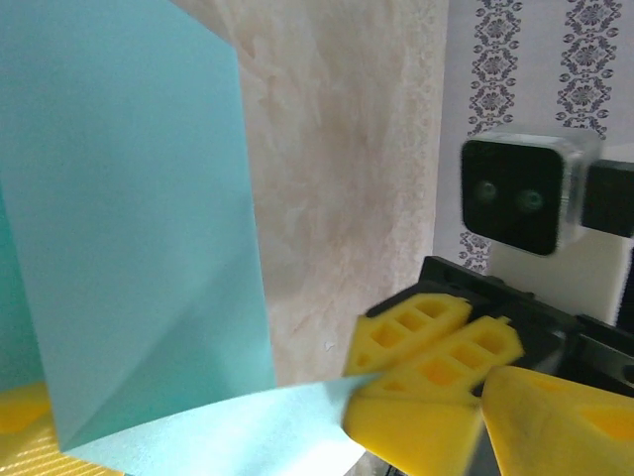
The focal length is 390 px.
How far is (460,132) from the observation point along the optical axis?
0.680 m

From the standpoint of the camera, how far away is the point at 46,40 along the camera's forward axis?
87mm

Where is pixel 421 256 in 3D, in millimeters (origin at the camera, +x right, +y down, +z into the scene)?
(160, 21, 561)

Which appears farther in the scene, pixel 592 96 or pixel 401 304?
pixel 592 96

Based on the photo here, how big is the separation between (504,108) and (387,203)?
419mm

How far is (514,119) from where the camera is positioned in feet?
2.113

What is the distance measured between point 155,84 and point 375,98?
23.2 centimetres

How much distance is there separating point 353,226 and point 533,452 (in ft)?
0.722

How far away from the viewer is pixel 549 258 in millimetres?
155

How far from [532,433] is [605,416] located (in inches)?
0.50

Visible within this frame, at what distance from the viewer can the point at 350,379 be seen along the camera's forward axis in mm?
114

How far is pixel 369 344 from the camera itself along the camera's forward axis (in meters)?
0.132

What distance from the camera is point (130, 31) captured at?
106 mm

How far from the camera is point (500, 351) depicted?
4.93 inches

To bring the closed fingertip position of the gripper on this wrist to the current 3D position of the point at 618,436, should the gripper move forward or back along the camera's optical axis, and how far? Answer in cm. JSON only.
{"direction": "back", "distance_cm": 2.3}

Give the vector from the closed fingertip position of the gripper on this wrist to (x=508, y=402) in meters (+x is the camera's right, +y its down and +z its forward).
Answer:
(0.042, 0.000, -0.011)

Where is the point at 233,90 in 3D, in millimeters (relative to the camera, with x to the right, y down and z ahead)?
(-30, -58, 149)

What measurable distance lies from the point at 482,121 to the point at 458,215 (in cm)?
16.5

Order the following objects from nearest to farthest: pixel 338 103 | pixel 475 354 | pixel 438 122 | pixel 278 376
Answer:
pixel 475 354, pixel 278 376, pixel 338 103, pixel 438 122

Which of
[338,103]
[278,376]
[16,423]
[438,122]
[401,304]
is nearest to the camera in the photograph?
[16,423]

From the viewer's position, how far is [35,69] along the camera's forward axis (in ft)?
0.280

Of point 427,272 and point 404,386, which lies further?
point 427,272

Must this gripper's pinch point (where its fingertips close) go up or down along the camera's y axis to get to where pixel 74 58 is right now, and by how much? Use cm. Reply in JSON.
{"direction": "up", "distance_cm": 7.8}

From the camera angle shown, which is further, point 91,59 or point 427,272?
point 427,272

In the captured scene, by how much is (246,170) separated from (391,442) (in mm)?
112

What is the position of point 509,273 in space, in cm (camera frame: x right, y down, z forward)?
(8.8, 1.4, 17.1)

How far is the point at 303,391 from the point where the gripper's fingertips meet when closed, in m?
0.011
